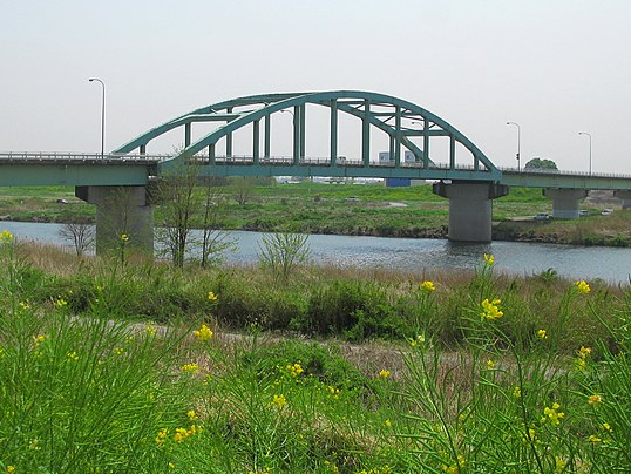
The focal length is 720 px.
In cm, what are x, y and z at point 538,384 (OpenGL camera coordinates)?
(69, -45, -228)

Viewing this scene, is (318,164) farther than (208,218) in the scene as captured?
Yes

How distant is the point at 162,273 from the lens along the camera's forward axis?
573 inches

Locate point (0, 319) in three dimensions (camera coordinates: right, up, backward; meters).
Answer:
(-1.66, -0.43, -3.81)

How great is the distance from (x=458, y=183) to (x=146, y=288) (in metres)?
60.8

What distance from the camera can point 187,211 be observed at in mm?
23902

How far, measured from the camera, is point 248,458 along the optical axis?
326 centimetres

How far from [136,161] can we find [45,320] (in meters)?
40.1

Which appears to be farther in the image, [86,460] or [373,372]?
[373,372]

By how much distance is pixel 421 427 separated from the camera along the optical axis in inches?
95.9

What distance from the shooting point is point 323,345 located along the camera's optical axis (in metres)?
10.2

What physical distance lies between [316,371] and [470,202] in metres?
60.9

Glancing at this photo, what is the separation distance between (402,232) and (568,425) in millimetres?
64875

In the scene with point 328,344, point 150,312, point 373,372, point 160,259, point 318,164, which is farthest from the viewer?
point 318,164

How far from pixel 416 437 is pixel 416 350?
0.53 m

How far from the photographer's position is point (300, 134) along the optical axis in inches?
2360

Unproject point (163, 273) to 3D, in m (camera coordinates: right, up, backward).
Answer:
(-3.15, -0.76, -15.01)

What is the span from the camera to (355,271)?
70.9 feet

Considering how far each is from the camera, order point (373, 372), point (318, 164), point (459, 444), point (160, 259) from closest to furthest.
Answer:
point (459, 444) → point (373, 372) → point (160, 259) → point (318, 164)

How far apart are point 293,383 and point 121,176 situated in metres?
36.4

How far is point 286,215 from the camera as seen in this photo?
76.1 m

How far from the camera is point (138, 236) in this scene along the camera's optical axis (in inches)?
1512
